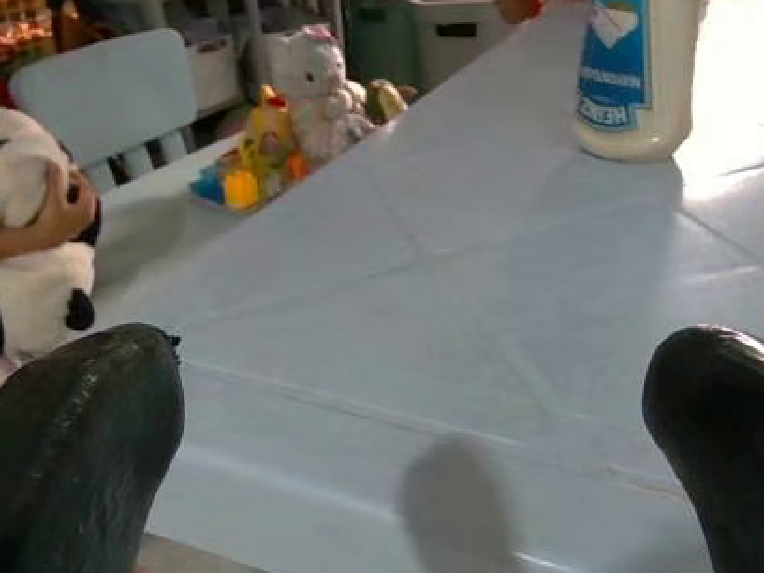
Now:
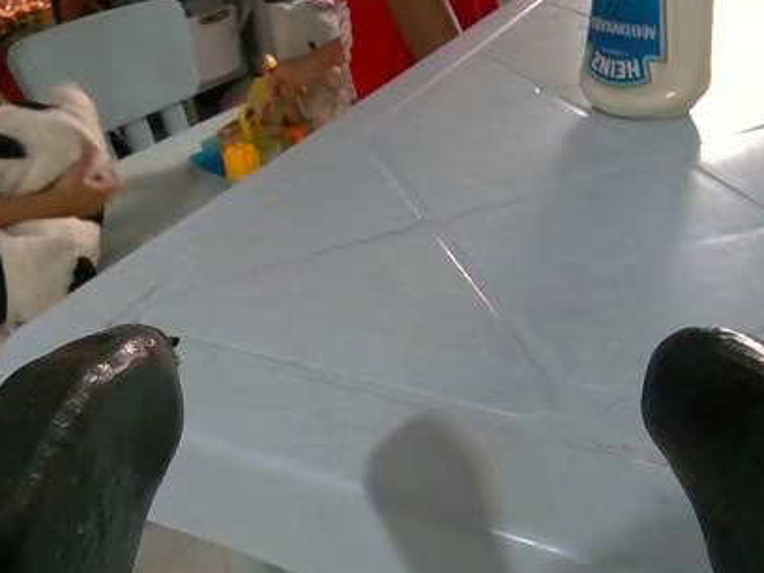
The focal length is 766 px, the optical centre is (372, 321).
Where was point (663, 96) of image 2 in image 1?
[649, 141]
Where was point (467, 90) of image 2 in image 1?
[463, 130]
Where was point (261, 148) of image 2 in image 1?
[259, 177]
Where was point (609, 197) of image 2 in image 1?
[598, 237]
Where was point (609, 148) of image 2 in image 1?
[598, 190]
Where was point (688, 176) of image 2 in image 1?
[671, 218]
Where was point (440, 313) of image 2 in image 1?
[443, 346]
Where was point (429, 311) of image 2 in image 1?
[432, 344]
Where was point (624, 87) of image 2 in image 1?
[612, 131]
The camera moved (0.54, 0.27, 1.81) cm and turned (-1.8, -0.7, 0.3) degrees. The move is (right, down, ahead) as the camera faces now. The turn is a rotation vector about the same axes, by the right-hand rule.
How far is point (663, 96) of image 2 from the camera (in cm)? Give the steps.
Same point in image 1: (649, 141)
Lens distortion: small
Corrected for the turn = (649, 141) rotated by (1.8, 0.7, -0.3) degrees = (661, 113)
Shift in y = 113 - 96 = 17 px
Pixels from centre = 113 - 321 = -208 px
Depth = (focal length * move down - pixels from centre * move ahead) / shift = (766 * 0.27 - (-208) * 1.81) / 17 = (206.82 - (-376.48)) / 17 = 583.3 / 17 = 34.3 cm
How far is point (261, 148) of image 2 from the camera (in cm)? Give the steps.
Same point in image 1: (259, 177)
Lens distortion: small
Corrected for the turn = (259, 177) rotated by (1.8, 0.7, -0.3) degrees = (267, 153)
Shift in x = 267 - 261 = 6 px, too small to triangulate
Depth by eye: about 103.0 cm
